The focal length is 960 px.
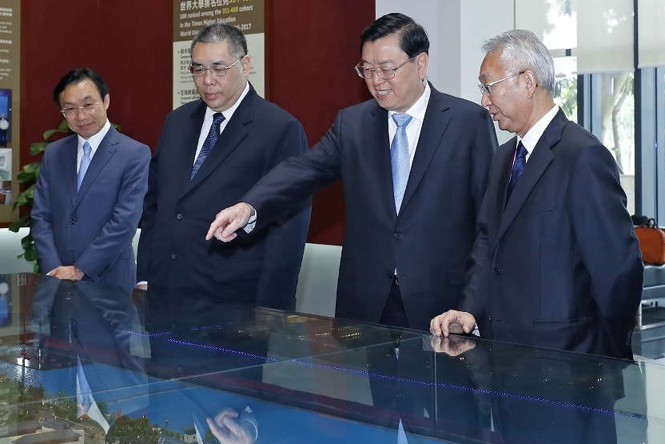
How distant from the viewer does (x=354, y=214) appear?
2990 millimetres

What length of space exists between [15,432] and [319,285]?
3837mm

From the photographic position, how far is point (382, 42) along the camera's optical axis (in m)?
2.86

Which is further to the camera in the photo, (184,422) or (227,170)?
(227,170)

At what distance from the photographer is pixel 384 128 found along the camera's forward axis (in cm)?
298

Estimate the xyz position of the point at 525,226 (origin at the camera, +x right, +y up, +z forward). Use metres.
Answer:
(0.49, -0.01, 2.41)

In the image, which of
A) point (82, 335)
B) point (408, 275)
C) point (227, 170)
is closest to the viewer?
point (82, 335)

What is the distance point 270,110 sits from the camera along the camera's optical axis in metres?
3.49

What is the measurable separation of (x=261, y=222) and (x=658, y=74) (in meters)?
10.0

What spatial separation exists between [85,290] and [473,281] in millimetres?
1116

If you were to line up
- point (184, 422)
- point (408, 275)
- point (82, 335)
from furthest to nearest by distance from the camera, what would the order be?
1. point (408, 275)
2. point (82, 335)
3. point (184, 422)

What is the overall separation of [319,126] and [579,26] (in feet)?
27.2

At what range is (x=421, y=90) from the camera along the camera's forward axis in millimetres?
2950

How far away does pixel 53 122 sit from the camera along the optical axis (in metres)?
6.01

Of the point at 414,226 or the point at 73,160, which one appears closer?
the point at 414,226

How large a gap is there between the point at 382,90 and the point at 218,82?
0.72 meters

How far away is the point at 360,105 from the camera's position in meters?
3.06

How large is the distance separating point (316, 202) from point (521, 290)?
107 inches

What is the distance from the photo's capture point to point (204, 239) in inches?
132

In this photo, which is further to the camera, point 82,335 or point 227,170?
point 227,170

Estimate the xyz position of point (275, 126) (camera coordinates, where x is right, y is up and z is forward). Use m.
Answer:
(-0.20, 0.34, 3.43)

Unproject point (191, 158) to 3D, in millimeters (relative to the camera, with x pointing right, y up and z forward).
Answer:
(-500, 225, 3460)

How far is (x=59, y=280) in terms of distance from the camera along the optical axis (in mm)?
3062
